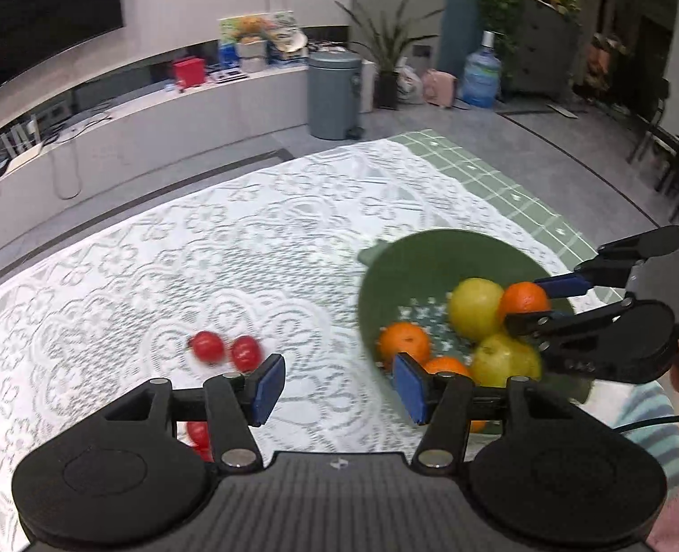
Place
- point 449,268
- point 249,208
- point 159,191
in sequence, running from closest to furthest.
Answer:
point 449,268 → point 249,208 → point 159,191

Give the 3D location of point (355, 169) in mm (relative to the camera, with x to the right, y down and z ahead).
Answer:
(26, -173, 526)

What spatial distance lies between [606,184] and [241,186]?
2071 millimetres

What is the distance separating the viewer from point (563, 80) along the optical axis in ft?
7.653

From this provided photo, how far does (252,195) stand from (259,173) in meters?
0.061

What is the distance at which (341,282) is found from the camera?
14.35 inches

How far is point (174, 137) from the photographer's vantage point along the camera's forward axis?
4.179 ft

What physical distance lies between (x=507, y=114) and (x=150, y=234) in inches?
96.70

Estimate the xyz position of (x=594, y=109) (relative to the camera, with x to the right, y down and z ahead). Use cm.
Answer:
(319.7, -210.5, 287.7)

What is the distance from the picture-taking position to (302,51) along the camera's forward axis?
1427mm

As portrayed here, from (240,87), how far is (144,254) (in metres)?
1.233

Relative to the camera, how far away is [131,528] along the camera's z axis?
0.034m

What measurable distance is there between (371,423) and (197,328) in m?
0.195

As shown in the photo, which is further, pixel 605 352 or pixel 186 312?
pixel 186 312

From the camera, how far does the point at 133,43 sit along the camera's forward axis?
103.6 centimetres

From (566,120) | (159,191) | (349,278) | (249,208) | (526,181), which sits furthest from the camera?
(566,120)

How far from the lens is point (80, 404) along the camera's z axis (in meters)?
0.246

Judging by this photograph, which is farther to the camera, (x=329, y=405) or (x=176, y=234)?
(x=176, y=234)

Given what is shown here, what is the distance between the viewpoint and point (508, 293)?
0.241m

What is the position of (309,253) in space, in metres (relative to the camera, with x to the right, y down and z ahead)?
(-0.036, -0.027, 0.393)

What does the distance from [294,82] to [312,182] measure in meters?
1.214

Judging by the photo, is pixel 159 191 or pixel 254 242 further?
pixel 159 191

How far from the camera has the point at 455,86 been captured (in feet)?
6.151
